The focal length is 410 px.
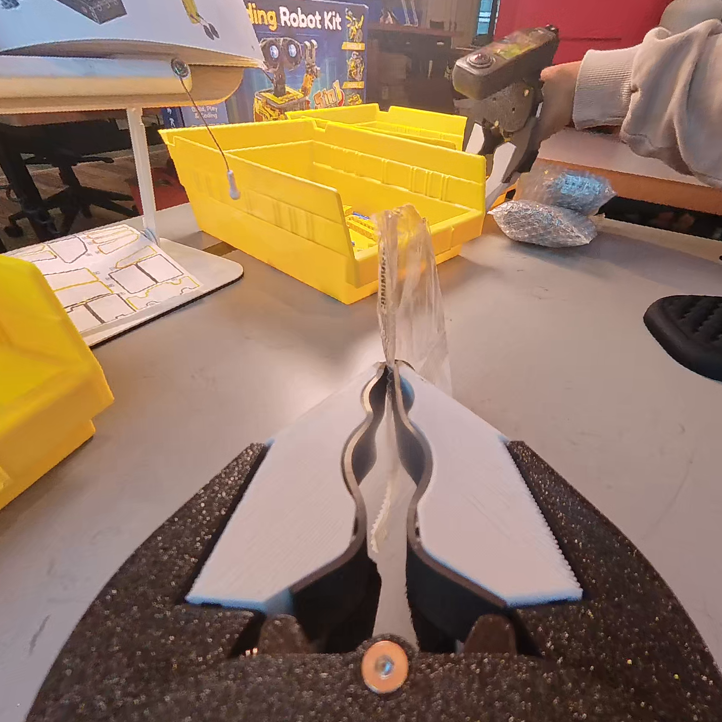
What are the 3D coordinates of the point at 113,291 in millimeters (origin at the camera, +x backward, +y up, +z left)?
(-390, 57, 214)

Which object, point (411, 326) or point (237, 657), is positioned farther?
point (411, 326)

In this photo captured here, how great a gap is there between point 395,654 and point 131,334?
14.27 inches

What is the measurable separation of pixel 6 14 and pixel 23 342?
191 mm

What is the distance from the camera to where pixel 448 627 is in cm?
6.9

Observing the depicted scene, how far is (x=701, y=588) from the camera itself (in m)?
0.170

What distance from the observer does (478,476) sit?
0.083 meters

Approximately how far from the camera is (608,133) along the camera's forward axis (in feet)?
3.025

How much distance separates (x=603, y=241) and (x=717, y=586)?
490mm

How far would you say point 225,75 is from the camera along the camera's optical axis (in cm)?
37.7

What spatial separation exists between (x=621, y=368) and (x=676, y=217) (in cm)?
46.7

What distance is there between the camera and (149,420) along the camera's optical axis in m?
0.271

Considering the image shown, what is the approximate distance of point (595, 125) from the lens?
1.591 ft

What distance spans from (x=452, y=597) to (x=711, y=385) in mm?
350

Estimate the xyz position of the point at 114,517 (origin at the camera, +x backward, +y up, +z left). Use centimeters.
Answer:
(-21.2, -8.1, 12.4)

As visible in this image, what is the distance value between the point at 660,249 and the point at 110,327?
638 millimetres

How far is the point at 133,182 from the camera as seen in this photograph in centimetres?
231.7

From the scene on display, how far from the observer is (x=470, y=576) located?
0.062m

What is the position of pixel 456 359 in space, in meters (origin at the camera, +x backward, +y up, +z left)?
(-0.326, -0.001, -0.079)
